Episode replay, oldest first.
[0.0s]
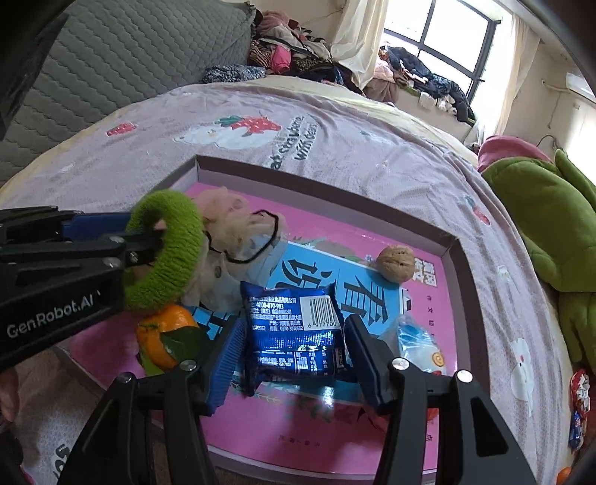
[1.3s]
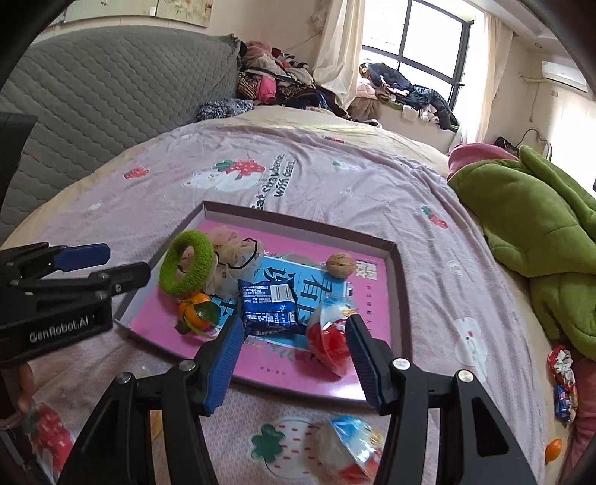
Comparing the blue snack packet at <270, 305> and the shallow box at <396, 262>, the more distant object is the shallow box.
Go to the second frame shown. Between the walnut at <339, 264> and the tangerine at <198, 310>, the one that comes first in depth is the tangerine.
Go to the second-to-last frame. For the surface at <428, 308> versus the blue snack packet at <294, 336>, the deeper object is the surface at <428, 308>.
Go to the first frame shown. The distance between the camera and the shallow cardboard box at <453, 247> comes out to 207 mm.
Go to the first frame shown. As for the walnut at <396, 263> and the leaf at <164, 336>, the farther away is the walnut.
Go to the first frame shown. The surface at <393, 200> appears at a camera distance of 277 mm.
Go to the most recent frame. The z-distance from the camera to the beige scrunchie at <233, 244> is 254 mm.
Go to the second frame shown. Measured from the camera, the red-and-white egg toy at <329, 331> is 182 mm away.
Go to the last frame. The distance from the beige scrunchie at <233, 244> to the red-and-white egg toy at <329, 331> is 144 mm.
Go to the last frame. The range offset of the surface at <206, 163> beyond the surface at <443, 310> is 212 mm.
